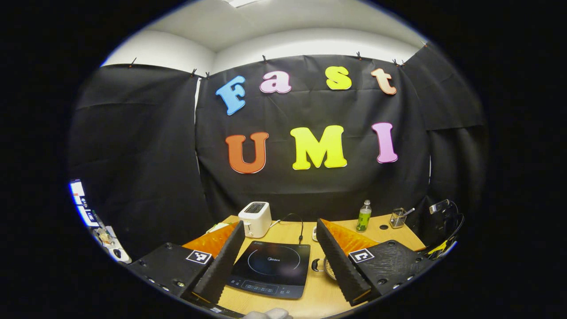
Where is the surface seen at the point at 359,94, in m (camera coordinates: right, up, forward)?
(0.517, 0.519, 0.755)

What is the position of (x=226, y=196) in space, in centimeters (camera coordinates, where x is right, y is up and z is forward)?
(-41.7, -29.2, 96.0)

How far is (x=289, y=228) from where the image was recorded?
0.70m

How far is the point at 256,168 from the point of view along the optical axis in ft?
3.00

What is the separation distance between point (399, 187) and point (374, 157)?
1.031 ft

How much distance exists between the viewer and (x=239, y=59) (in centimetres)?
105.3

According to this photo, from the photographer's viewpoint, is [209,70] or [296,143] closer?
[296,143]

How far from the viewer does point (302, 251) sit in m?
0.45

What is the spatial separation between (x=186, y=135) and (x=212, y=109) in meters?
0.31

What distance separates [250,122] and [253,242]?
2.662 ft

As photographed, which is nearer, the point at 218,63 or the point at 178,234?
the point at 178,234

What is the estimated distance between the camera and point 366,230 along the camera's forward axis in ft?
1.84

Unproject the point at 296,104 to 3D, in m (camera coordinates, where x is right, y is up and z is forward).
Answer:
(0.087, 0.417, 0.845)

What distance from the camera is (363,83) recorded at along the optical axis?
0.73 meters

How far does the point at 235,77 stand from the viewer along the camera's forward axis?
0.90m

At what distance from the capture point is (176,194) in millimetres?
760

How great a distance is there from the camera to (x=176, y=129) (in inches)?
31.70

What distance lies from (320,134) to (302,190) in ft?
1.36

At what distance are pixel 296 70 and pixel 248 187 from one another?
1.00 meters

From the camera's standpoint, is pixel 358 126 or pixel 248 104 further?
pixel 248 104

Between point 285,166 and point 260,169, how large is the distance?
6.59 inches
